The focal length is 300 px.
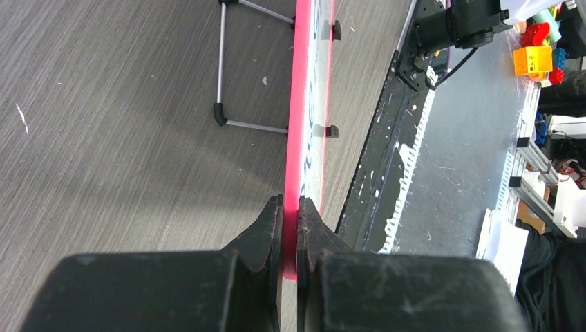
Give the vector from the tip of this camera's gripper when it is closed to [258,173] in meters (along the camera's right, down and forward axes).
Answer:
(-0.040, -0.011, 0.224)

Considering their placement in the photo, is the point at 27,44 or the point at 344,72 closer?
the point at 27,44

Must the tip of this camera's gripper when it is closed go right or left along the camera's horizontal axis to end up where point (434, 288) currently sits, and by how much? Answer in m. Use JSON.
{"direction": "right", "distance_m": 0.018}

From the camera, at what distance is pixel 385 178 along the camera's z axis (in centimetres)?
49.9

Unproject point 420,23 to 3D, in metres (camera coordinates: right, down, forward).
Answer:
(0.225, -0.254, 0.521)

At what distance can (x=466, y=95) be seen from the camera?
0.644 meters

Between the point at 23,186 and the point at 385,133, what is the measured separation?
1.523 feet

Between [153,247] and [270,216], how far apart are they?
0.811 ft

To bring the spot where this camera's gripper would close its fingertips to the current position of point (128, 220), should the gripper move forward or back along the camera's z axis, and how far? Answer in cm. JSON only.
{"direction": "forward", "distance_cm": 14.6}

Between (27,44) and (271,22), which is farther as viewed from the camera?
(271,22)

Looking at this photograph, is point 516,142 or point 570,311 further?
point 570,311

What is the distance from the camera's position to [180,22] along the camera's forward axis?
0.321 m

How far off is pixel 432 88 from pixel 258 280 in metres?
0.613

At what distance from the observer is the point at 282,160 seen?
0.392 metres

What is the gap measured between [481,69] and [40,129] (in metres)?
0.802

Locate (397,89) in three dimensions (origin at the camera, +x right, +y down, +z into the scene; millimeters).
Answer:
(181, -136, 517)

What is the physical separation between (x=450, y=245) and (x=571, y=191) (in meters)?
0.579

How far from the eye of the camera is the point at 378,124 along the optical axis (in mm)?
493

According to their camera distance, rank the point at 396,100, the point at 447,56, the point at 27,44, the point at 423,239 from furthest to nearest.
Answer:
the point at 447,56
the point at 423,239
the point at 396,100
the point at 27,44

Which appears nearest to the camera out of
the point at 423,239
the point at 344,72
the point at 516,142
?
the point at 344,72

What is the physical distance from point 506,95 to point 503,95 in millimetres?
22

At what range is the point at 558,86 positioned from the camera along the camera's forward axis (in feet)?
8.320

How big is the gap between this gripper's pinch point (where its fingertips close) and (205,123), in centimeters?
22.1

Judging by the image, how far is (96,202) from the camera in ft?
0.918

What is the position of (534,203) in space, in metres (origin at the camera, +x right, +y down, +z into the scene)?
(0.661, 0.096, 0.806)

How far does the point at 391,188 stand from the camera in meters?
0.508

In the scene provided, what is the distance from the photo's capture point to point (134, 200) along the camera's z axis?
298 millimetres
